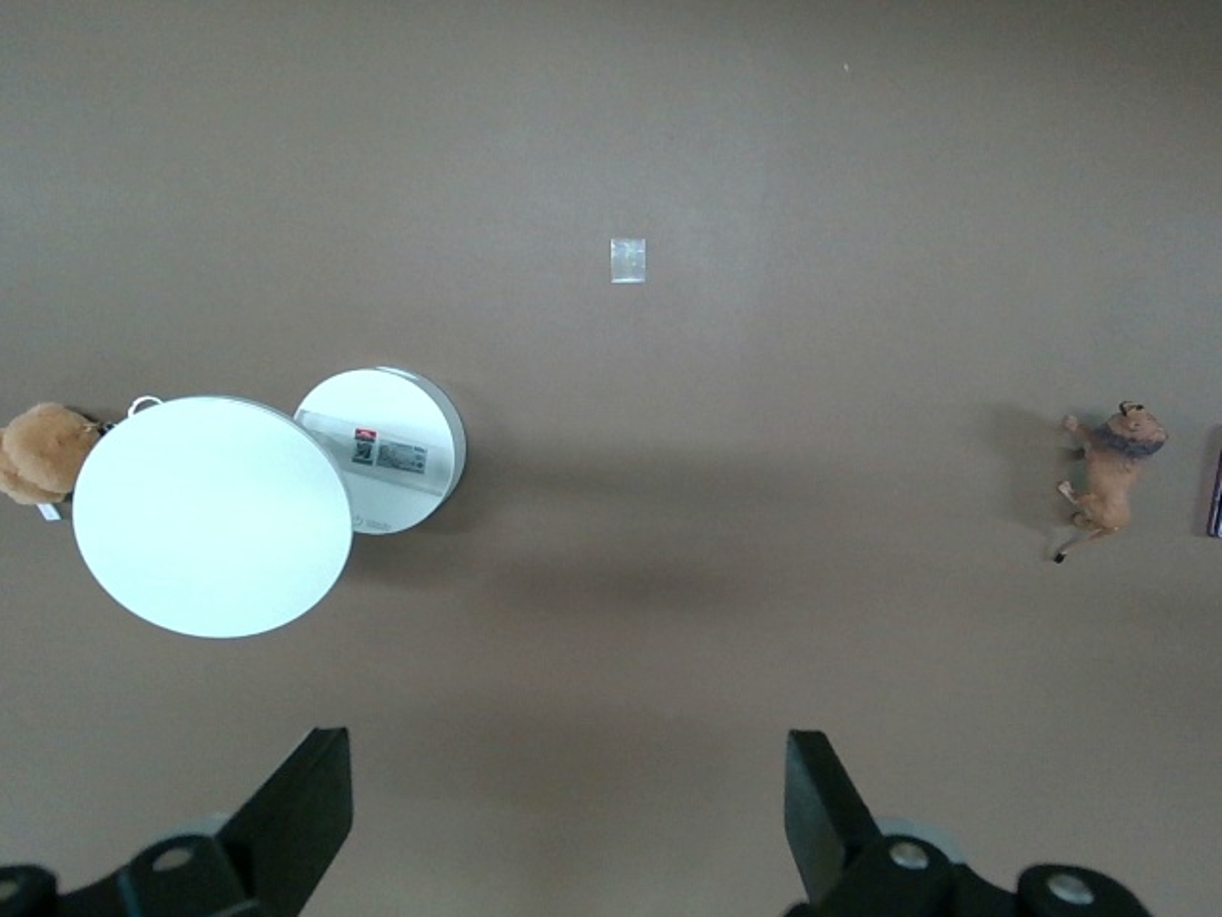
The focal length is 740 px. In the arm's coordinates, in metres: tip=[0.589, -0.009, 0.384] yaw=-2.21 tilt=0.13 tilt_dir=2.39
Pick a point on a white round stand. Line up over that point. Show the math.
White round stand: at (384, 421)
Where the gripper would land: (610, 438)
Gap right in the picture ≈ -0.157 m
Gap up in the picture ≈ 0.020 m
Picture right, in the arm's axes = (cos(yaw), sin(yaw)) = (cos(-2.21), sin(-2.21)) = (-0.597, -0.803)
Picture up, in the arm's axes = (-sin(yaw), cos(yaw)) = (0.803, -0.597)
Move = gap right × picture right + gap up × picture up = -0.157 × (-0.597, -0.803) + 0.020 × (0.803, -0.597) = (0.110, 0.114) m
Goal = tip + move = (0.589, -0.009) + (0.110, 0.114) = (0.699, 0.105) m
Distance to move = √(0.110² + 0.114²) = 0.158 m
Lined up before the move (within 0.02 m)? 0.158 ≥ 0.02, so no
